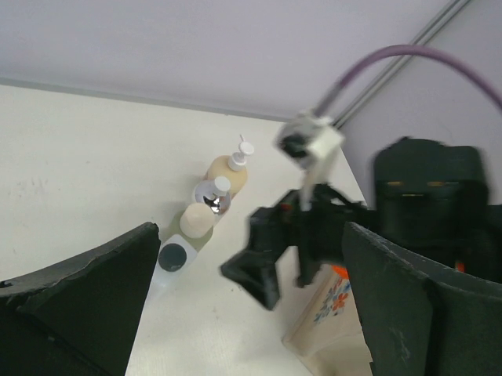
the cream pump bottle at (x=229, y=166) left-right offset from the fingertips:
Left by 0.05 m
the dark round cap at (x=173, y=254) L/R of the jaws:
Left
axial distance tip to the dark round cap at (x=173, y=254):
0.11 m
approach-axis distance from fingertips to the cream pump bottle at (x=229, y=166):
0.32 m
